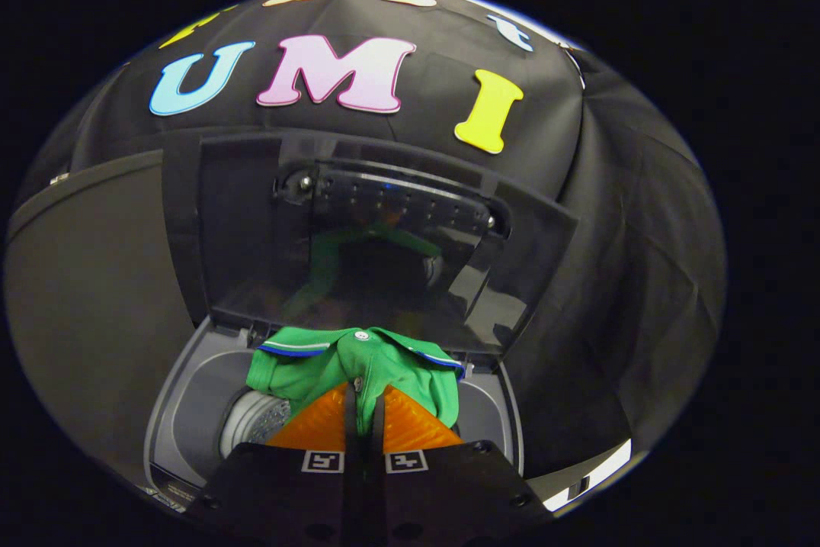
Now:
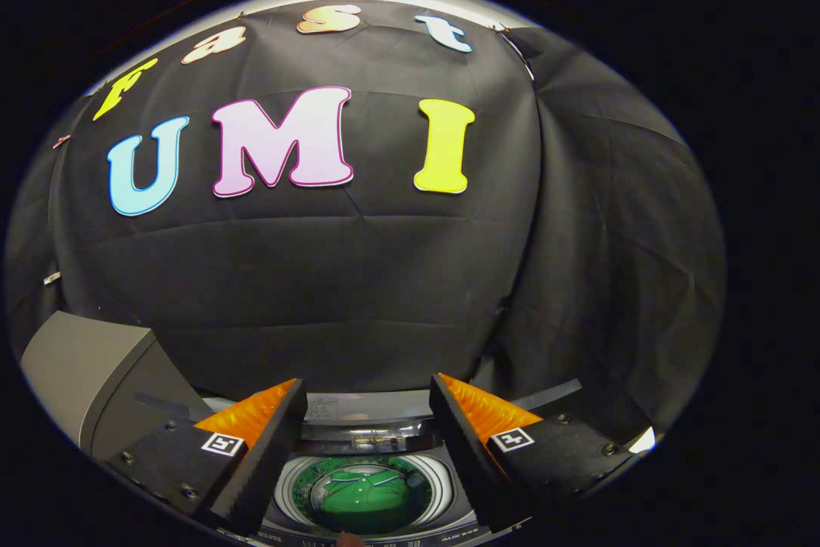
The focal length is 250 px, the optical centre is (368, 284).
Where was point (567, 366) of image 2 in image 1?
[560, 354]
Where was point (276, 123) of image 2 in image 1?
[339, 55]
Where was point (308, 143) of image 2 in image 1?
[364, 75]
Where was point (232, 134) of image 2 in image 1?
[294, 58]
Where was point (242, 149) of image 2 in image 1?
[299, 69]
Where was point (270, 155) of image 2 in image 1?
[325, 77]
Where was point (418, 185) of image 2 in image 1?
[457, 134]
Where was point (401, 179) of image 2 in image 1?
[443, 124]
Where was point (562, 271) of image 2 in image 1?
[575, 253]
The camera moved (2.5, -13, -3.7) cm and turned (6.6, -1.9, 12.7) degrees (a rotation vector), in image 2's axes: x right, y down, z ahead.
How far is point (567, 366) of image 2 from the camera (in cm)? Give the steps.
Same point in image 1: (560, 354)
Lens distortion: too large to triangulate
Estimated depth ≈ 54.6 cm
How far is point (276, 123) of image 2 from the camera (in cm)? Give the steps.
Same point in image 1: (339, 55)
Lens distortion: too large to triangulate
Estimated depth ≈ 44.1 cm
